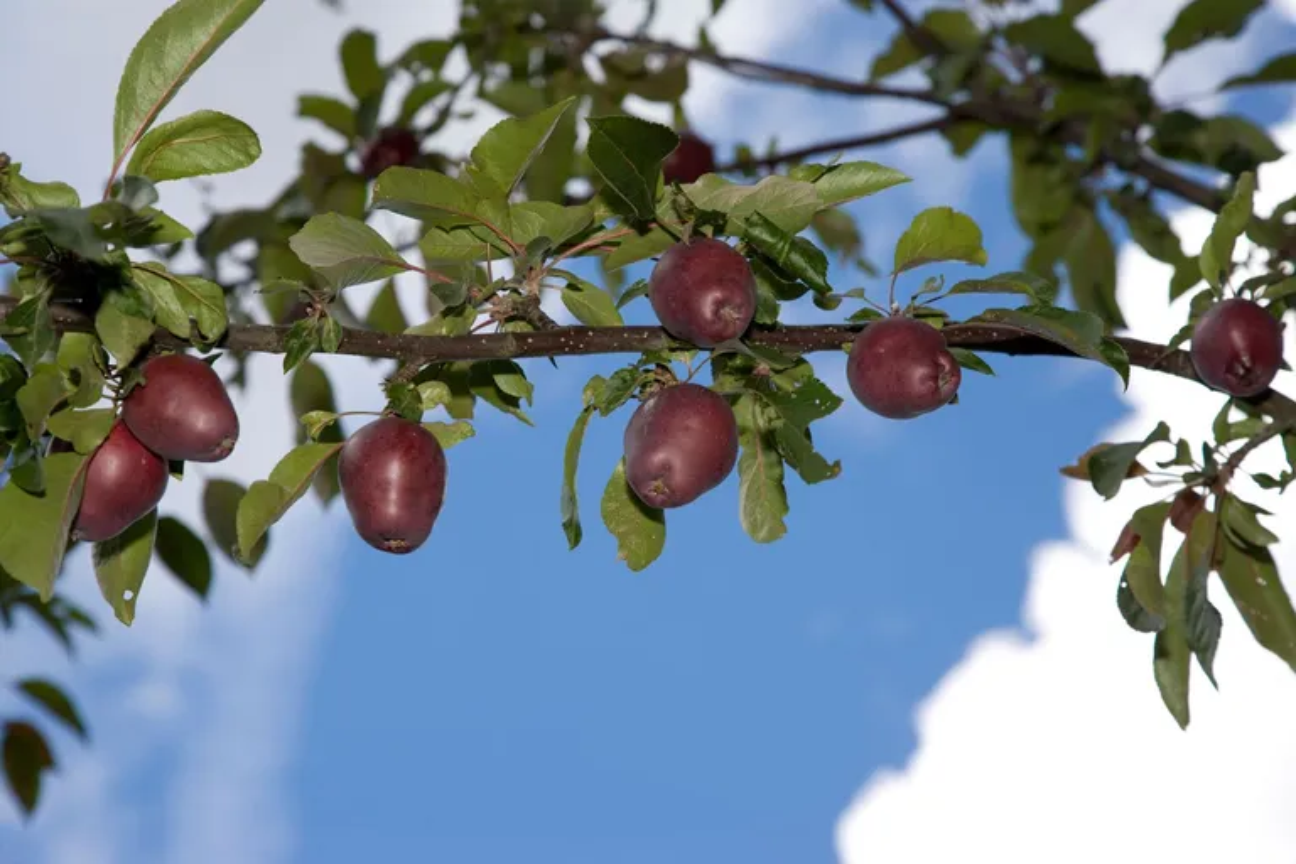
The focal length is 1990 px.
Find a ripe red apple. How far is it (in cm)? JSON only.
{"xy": [392, 483], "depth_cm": 78.0}
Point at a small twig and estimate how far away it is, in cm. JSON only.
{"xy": [842, 144], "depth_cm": 141.4}
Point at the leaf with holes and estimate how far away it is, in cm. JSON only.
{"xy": [631, 522], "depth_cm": 85.2}
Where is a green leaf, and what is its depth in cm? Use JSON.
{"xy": [1173, 645], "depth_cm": 89.4}
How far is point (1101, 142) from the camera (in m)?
1.297
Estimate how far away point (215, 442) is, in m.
0.767
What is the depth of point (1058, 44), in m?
1.382
